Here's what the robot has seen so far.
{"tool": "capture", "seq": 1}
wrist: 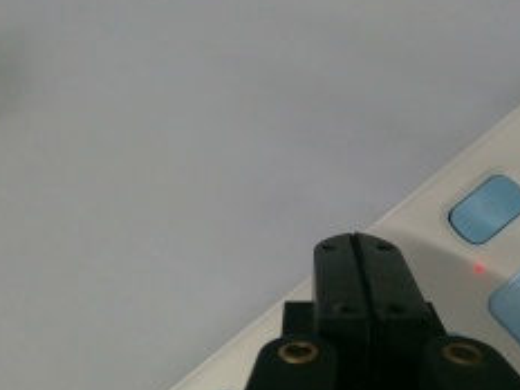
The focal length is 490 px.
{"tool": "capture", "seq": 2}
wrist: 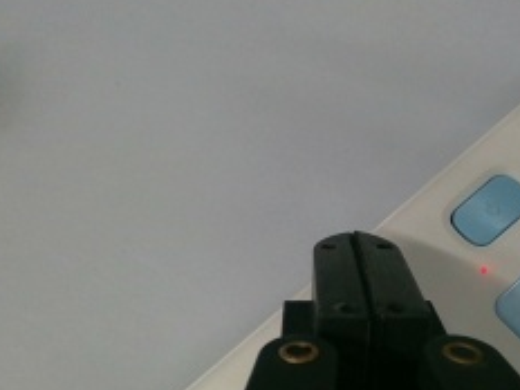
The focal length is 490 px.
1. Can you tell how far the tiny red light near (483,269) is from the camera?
Around 10.8 cm
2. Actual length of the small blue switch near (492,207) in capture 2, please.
Around 1.9 cm
